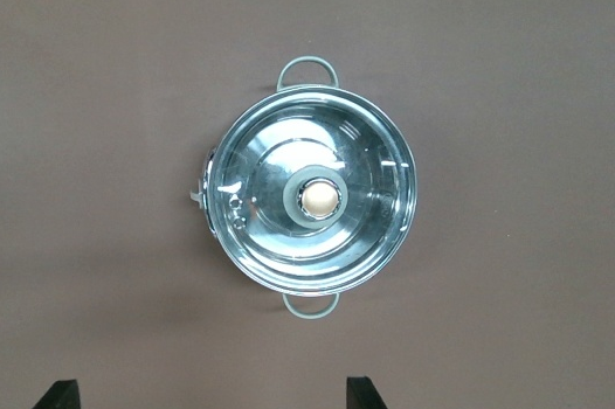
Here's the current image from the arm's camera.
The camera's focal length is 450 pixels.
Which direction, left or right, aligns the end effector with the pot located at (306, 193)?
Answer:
Right
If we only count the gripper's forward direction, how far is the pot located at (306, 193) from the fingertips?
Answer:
31.8 cm
